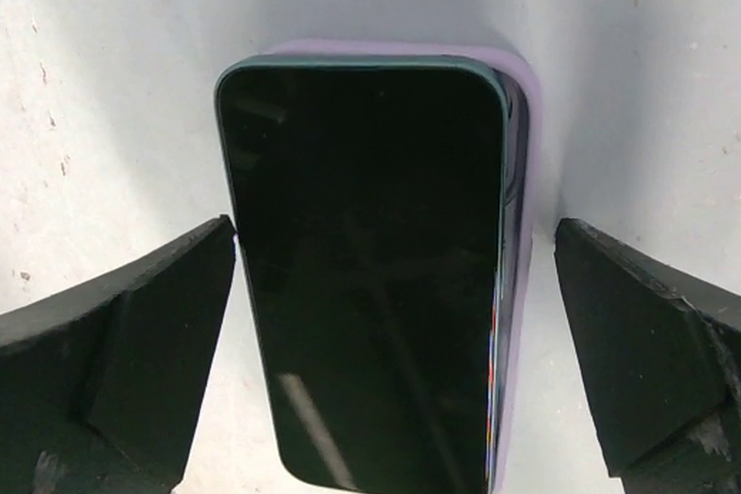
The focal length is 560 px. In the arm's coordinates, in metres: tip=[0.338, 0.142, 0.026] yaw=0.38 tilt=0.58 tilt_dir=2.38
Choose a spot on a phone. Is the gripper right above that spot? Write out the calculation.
Phone: pixel (369, 163)
Where the gripper would land: (394, 231)
Error right in the image ≈ -0.002 m
Error up in the image ≈ 0.024 m
Image right, in the arm's axes = (cos(yaw), sin(yaw)) = (cos(0.38), sin(0.38)) = (0.929, 0.371)
Image up, in the arm's axes = (-sin(yaw), cos(yaw)) = (-0.371, 0.929)
Move = error right × image right + error up × image up = -0.002 × (0.929, 0.371) + 0.024 × (-0.371, 0.929) = (-0.011, 0.022) m
Target = tip + move = (0.338, 0.142) + (-0.011, 0.022) = (0.327, 0.164) m
Distance to move = √((-0.011)² + 0.022²) = 0.025 m
Lined up (within 0.02 m)? 0.025 ≥ 0.02, so no
